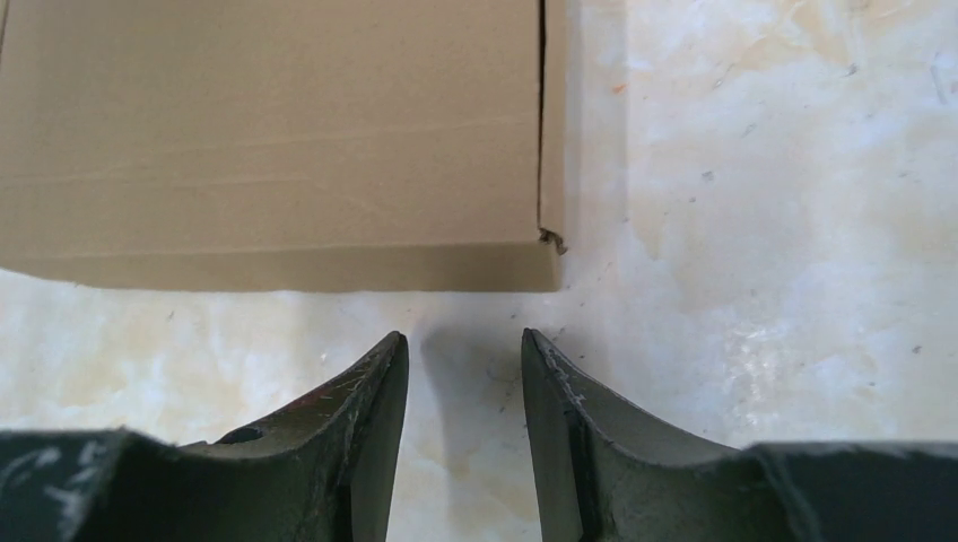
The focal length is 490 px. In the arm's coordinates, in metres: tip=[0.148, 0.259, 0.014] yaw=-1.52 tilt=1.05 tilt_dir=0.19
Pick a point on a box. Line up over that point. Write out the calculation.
Box: pixel (277, 143)
Where the gripper would land: (472, 342)
Error right in the picture ≈ -0.049 m
Error up in the picture ≈ 0.057 m
Picture right, in the arm's axes = (cos(yaw), sin(yaw)) = (cos(-1.52), sin(-1.52)) = (0.051, -0.999)
Picture up, in the arm's axes = (-sin(yaw), cos(yaw)) = (0.999, 0.051)
Move = error right · picture right + error up · picture up = -0.049 · (0.051, -0.999) + 0.057 · (0.999, 0.051) = (0.054, 0.052) m
Target = tip + move = (0.148, 0.259) + (0.054, 0.052) = (0.202, 0.311) m
Distance to move = √(0.054² + 0.052²) = 0.075 m
Lined up to begin with (within 0.02 m)? 0.075 ≥ 0.02, so no
